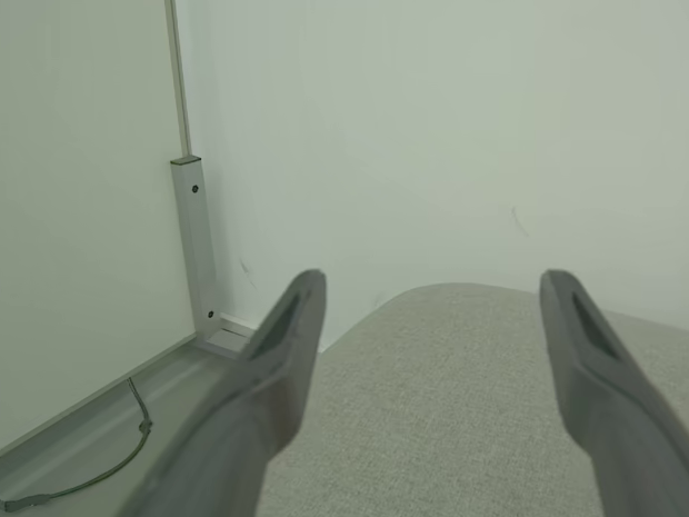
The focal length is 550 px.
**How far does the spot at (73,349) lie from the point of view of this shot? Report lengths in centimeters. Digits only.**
73.3

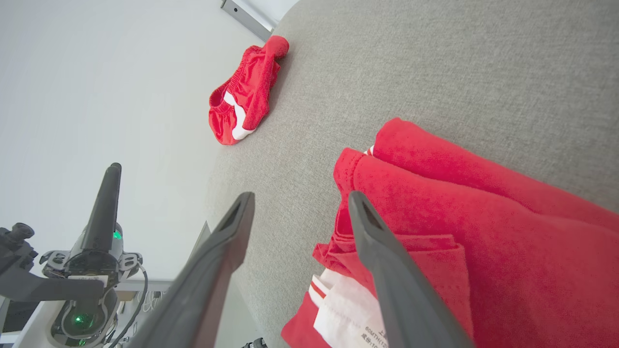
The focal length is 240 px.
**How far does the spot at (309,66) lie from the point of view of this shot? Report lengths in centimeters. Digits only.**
28.5

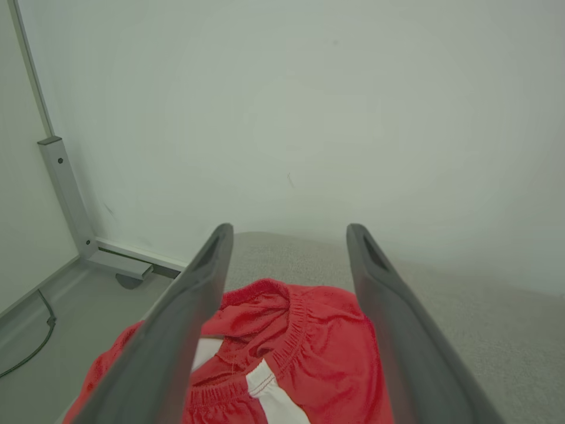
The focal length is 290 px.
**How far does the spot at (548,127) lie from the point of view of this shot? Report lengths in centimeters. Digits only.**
36.2

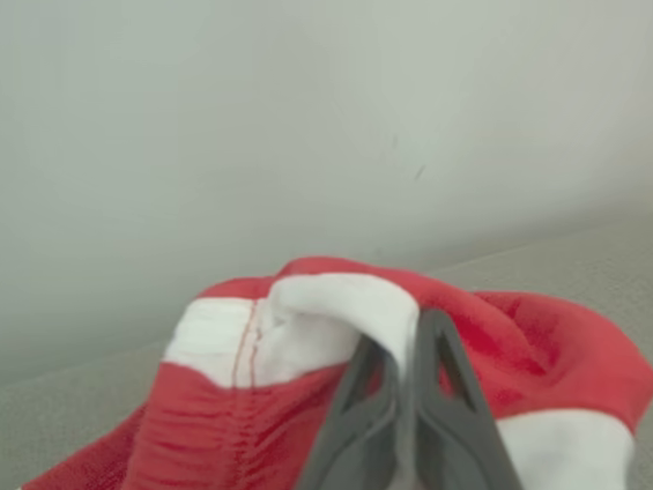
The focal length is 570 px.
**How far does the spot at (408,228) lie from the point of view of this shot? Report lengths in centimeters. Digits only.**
49.0

